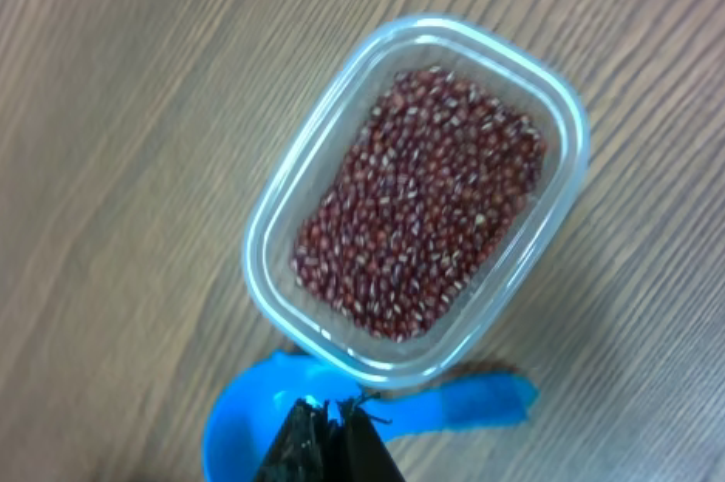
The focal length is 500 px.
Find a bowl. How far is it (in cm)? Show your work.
Position in the image: (424, 40)
Edge pixels: (312, 353), (515, 48)
Size in pixels = √((515 − 312)² + (353 − 48)²) = 366 px
Real size ≈ 15.8 cm
Distance = focal length × real size ÷ size in pixels = 500 × 15.8 ÷ 366 = 21.6 cm
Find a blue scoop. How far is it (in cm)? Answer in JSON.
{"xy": [483, 402], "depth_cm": 27.8}
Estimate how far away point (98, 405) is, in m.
0.33
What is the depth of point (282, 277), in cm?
24.6
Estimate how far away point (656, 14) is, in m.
0.26
